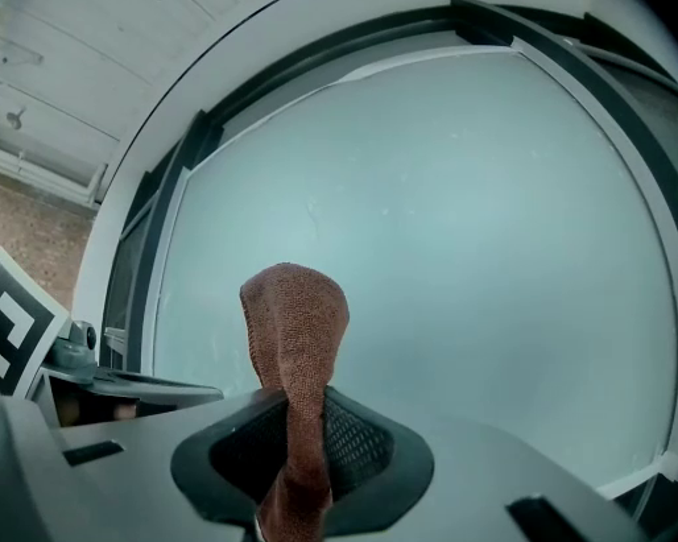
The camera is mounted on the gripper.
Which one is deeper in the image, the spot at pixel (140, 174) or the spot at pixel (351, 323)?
the spot at pixel (140, 174)
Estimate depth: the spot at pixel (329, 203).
17.6 inches
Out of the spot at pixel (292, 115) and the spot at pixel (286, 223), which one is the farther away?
the spot at pixel (292, 115)
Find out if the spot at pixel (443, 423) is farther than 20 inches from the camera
nope
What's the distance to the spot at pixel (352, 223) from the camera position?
16.1 inches
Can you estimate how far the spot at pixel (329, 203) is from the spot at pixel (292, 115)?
19.0 inches
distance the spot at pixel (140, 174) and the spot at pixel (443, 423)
93.7 inches
